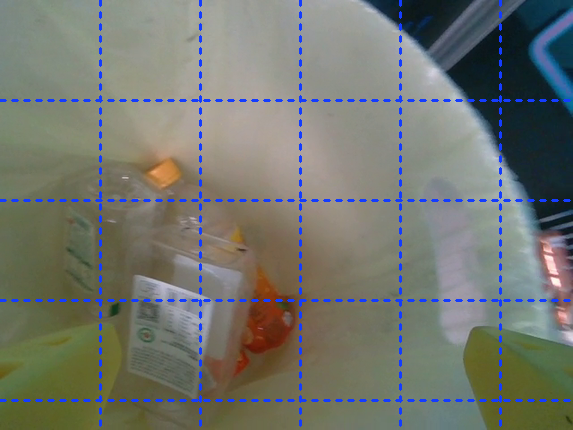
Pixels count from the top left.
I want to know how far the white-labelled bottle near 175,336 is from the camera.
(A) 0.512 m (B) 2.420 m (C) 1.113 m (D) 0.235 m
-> D
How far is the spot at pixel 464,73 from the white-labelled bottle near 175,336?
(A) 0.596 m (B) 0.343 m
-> A
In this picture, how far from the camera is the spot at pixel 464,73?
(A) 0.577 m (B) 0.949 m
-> A
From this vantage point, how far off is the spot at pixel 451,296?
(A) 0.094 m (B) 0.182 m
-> B
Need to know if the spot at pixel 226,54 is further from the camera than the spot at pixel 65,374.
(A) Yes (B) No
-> A
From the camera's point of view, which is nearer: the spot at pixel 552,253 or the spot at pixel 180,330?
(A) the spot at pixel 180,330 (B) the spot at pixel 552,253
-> A
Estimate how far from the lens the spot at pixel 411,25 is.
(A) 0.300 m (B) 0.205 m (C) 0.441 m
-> C
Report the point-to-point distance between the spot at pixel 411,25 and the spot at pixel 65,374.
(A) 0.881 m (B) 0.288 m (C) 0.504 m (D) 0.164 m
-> C
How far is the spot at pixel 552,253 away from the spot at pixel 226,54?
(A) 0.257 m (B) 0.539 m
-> B
